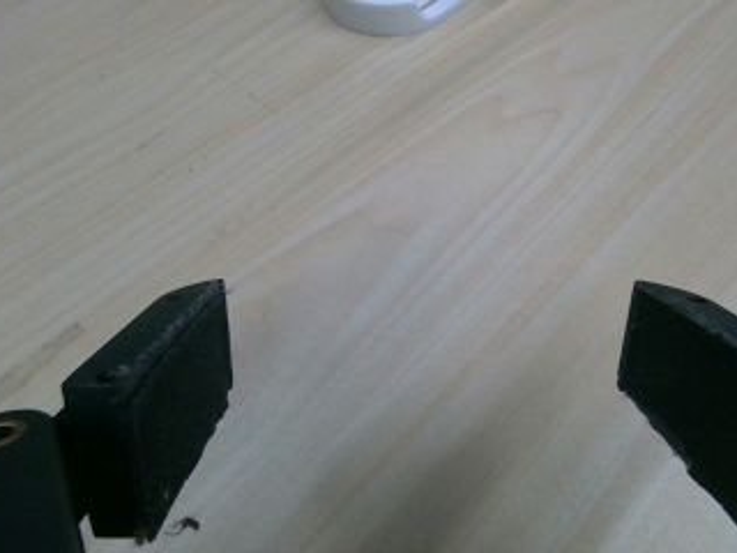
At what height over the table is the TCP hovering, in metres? Approx. 0.040 m
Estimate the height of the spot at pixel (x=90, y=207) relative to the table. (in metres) Approx. 0.000 m
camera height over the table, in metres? Approx. 0.143 m
